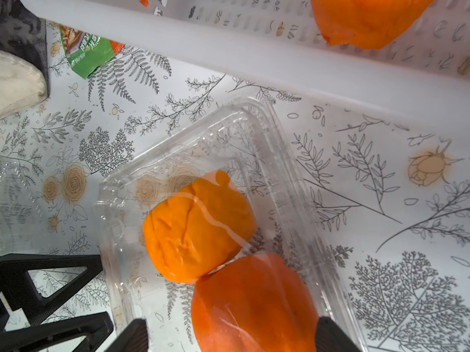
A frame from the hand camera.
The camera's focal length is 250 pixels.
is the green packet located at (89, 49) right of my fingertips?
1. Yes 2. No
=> 2
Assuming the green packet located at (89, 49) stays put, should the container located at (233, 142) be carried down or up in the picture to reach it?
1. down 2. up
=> 2
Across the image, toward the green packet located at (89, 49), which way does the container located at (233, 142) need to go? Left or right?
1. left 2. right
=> 1
